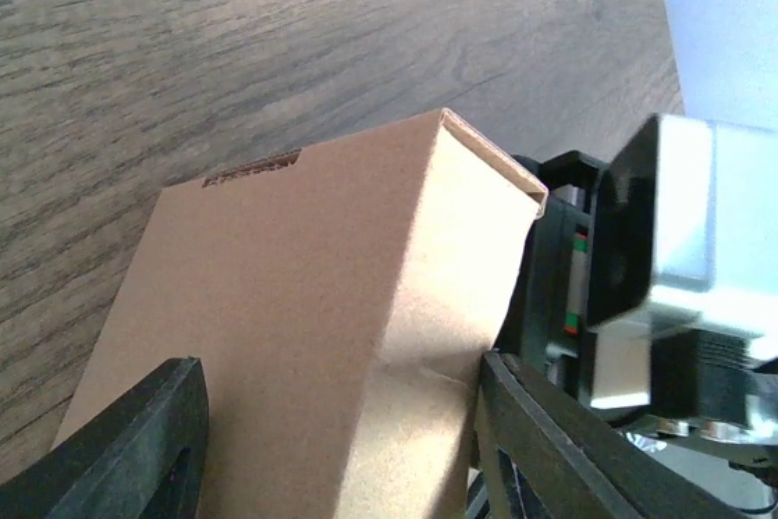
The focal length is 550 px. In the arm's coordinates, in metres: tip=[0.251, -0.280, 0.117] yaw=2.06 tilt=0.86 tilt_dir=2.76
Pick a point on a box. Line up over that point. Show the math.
Box: at (334, 276)
Spot straight below the gripper: (341, 388)
Gap right in the picture ≈ -0.001 m
Gap up in the picture ≈ 0.020 m
Picture right, in the arm's axes = (cos(yaw), sin(yaw)) = (cos(2.06), sin(2.06)) = (-0.470, 0.883)
Picture up, in the arm's axes = (-sin(yaw), cos(yaw)) = (-0.883, -0.470)
Move = gap right × picture right + gap up × picture up = -0.001 × (-0.470, 0.883) + 0.020 × (-0.883, -0.470) = (-0.017, -0.010) m
Goal = tip + move = (0.251, -0.280) + (-0.017, -0.010) = (0.234, -0.290) m
Length of the move = √((-0.017)² + (-0.010)²) = 0.01972 m
Lined up already (within 0.02 m)? 0.01972 < 0.02, so yes
